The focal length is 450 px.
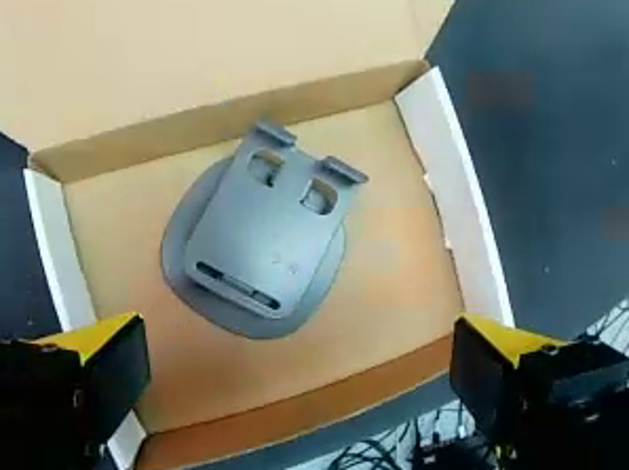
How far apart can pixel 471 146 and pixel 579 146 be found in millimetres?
93

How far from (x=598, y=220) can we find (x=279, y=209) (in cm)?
22.3

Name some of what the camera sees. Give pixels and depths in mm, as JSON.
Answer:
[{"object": "box", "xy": [454, 192], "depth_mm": 211}, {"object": "stand", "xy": [260, 247], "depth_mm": 197}]

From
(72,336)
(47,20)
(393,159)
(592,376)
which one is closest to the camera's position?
(592,376)

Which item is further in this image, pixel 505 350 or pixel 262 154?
pixel 262 154

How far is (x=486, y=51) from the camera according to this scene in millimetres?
249

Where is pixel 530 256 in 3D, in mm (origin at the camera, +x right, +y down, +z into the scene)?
(132, 17, 252)

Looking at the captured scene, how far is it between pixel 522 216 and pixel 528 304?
5.5 cm

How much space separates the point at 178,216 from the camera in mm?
204

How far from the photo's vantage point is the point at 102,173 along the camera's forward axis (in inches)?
7.85

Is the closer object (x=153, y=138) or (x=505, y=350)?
(x=505, y=350)

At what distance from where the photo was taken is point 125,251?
20.2 cm

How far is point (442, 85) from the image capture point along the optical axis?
0.196 metres

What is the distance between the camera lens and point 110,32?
154 mm

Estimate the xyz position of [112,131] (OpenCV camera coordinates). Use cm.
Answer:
(-8.3, -4.1, 16.7)

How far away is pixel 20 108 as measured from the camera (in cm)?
14.9

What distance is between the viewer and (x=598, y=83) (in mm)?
271

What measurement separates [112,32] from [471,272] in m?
0.202
